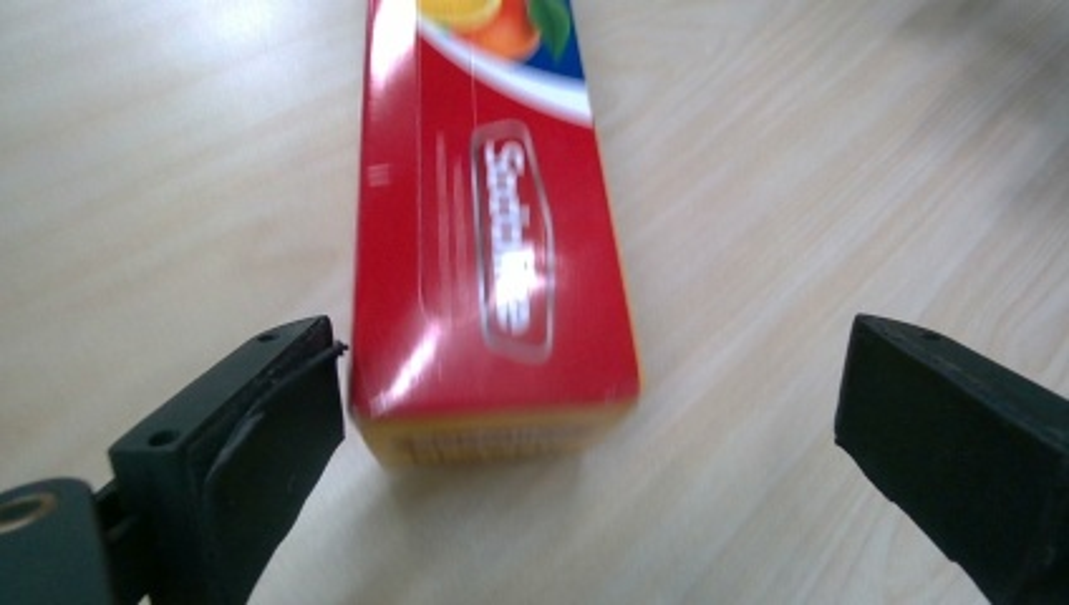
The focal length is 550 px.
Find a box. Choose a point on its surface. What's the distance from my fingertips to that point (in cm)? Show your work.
Where the fingertips would meet: at (581, 339), depth ≈ 11.4 cm
Box: at (495, 364), depth ≈ 10.9 cm
Forward = object depth − fingertip depth = 10.9 − 11.4 = -0.5 cm
Right of the fingertips ≈ -1.7 cm
Down from the fingertips ≈ 0.5 cm
Straight-line distance = √(forward² + right² + down²) = √((-0.5)² + (-1.7)² + 0.5²) = 1.8 cm
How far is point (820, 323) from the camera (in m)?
0.17
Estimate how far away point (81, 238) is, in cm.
15.0
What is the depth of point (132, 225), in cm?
15.4
